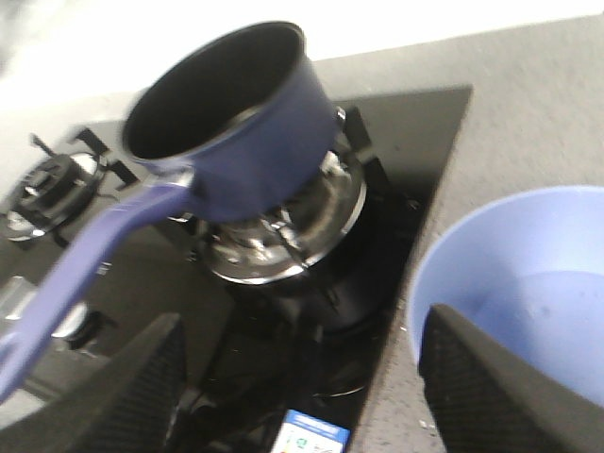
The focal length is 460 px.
the spot at (x=189, y=184) depth: 32 cm
which nearer the spot at (x=168, y=57) or the spot at (x=500, y=63): The spot at (x=500, y=63)
depth order the spot at (x=347, y=308) vs the spot at (x=545, y=47) - farther: The spot at (x=545, y=47)
the spot at (x=369, y=51) / the spot at (x=211, y=125) distance: 26 cm
the spot at (x=211, y=125) depth (from camera): 44 cm
measured distance the spot at (x=189, y=184) to the spot at (x=500, y=63): 34 cm
